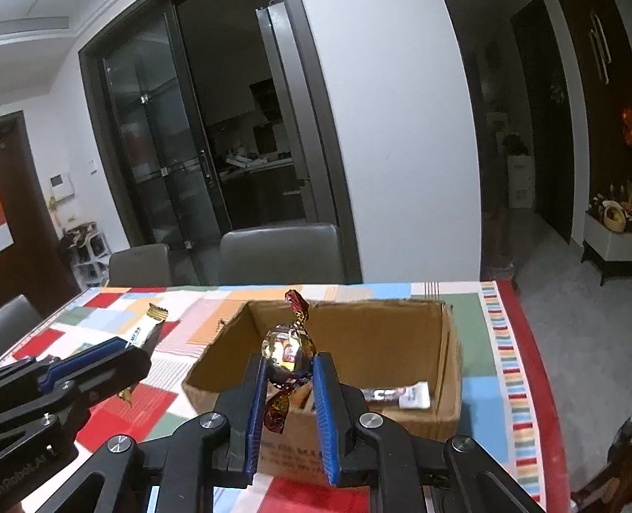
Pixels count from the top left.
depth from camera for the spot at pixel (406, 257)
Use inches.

56.1 inches.

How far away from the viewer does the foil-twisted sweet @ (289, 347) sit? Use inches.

4.7 inches.

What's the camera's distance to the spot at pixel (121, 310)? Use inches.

30.4 inches.

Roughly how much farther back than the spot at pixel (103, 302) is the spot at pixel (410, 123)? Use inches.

11.3 inches.

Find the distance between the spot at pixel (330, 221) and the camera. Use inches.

62.4 inches.

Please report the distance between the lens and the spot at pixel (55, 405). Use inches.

3.0 inches.

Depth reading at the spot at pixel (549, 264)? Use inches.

70.9 inches.

